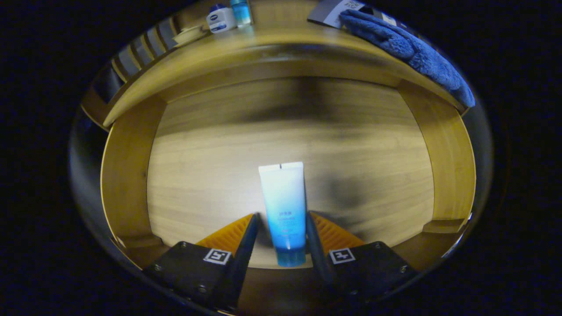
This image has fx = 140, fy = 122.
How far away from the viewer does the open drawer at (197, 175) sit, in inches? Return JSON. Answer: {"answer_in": 7.0}
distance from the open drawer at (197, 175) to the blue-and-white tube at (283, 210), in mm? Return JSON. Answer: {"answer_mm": 135}
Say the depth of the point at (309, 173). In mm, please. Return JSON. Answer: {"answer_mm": 175}
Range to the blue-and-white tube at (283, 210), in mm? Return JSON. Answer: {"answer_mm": 126}
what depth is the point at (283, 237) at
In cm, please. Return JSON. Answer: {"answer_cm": 12.3}
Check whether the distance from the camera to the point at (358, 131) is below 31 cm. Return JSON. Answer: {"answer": true}
